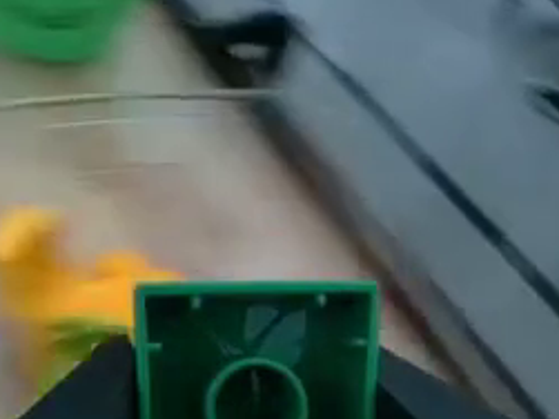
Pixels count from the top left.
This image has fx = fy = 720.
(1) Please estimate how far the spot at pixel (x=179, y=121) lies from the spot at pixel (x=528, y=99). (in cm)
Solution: Just about 273.6 centimeters.
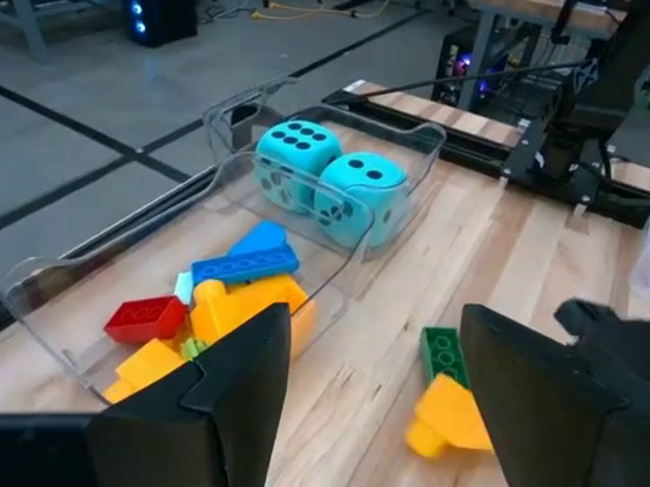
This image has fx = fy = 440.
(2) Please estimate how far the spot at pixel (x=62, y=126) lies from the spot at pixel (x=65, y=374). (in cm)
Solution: Just about 253.0 centimeters.
